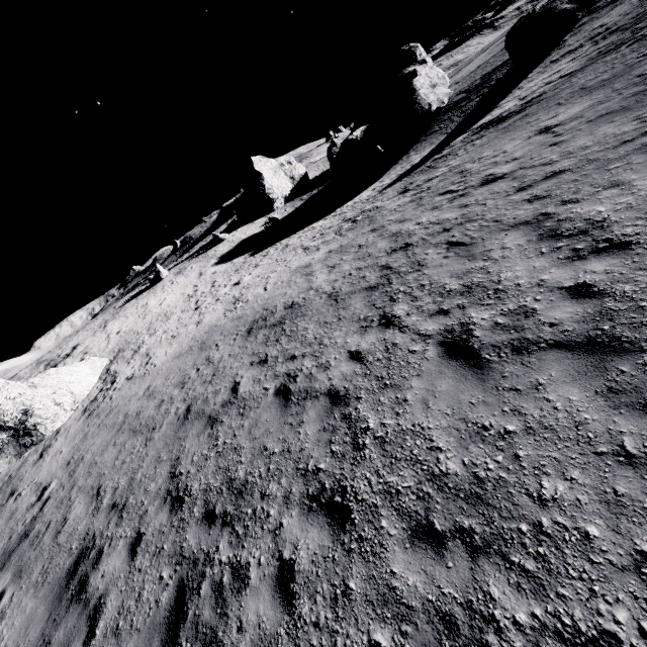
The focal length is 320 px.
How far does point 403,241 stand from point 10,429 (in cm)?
1889

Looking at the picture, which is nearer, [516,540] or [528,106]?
[516,540]

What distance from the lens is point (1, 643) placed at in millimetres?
6520

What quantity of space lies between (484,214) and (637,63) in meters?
8.40

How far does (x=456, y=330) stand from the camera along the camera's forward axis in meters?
5.87

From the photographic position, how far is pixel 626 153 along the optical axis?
6.90m

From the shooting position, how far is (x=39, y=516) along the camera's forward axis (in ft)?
32.3

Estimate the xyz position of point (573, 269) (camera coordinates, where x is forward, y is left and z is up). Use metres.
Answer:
(5.29, -4.09, 0.88)

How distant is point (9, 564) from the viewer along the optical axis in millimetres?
8633

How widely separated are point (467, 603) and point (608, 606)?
1.07 m

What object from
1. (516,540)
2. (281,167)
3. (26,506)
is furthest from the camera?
(281,167)

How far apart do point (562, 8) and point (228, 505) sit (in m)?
38.8

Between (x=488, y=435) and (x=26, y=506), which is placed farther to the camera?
(x=26, y=506)

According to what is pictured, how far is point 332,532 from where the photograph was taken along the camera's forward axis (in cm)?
430

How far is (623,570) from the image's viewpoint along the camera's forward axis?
2.59 m

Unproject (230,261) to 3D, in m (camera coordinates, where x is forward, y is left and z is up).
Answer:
(33.00, 9.44, 6.34)

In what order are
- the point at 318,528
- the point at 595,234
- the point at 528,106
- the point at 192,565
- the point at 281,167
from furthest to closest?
the point at 281,167, the point at 528,106, the point at 595,234, the point at 192,565, the point at 318,528

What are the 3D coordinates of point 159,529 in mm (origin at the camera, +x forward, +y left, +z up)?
(6430, 3265, -4089)

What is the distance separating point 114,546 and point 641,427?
9135 mm

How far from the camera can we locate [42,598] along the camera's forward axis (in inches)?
269

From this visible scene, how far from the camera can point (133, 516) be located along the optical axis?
727 centimetres

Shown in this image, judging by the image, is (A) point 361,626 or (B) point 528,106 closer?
(A) point 361,626

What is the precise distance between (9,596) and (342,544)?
9054 mm
